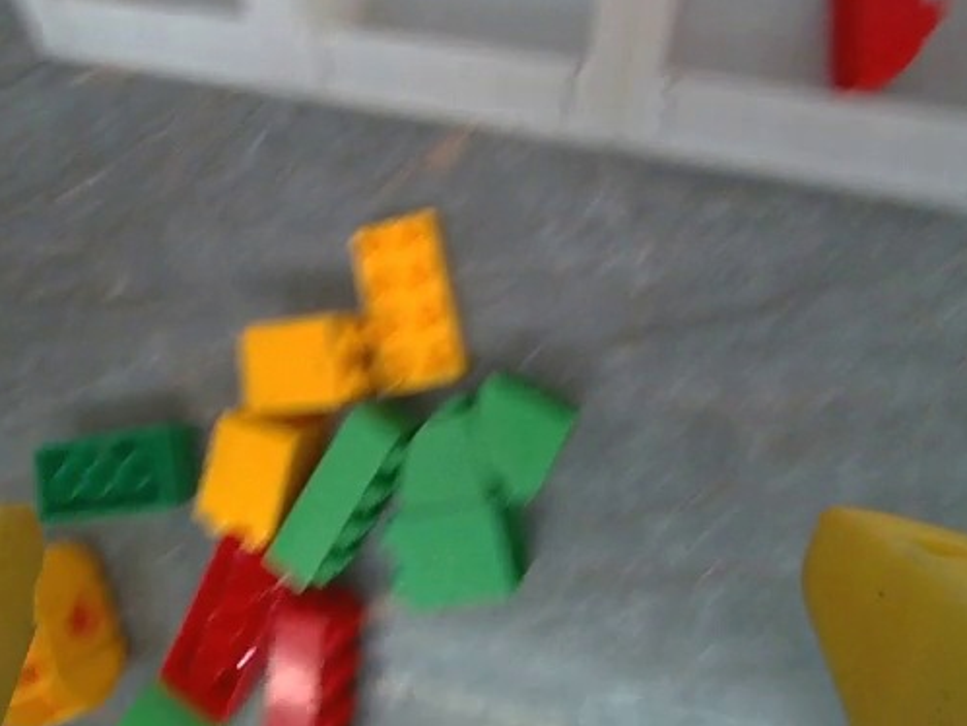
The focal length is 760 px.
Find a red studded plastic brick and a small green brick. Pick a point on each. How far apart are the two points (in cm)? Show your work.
Red studded plastic brick: pixel (313, 662), depth ≈ 26.0 cm
Small green brick: pixel (340, 505), depth ≈ 26.3 cm
Difference in the image plane ≈ 5.5 cm
Depth difference = 26.3 - 26.0 = 0.3 cm
Total distance = √(difference in the image plane² + depth difference²) = √(5.5² + 0.3²) = 5.5 cm
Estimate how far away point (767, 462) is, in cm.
25.5
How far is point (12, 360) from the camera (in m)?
0.35
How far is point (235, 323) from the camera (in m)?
0.32
